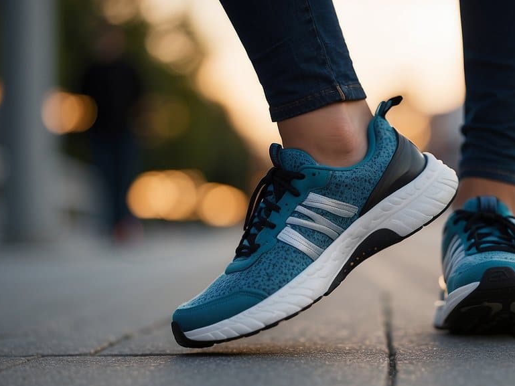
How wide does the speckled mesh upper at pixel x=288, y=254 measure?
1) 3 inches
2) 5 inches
1
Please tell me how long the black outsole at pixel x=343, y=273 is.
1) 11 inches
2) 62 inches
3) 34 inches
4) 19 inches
1
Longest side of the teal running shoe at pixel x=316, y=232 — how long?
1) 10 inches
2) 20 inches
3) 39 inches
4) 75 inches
1
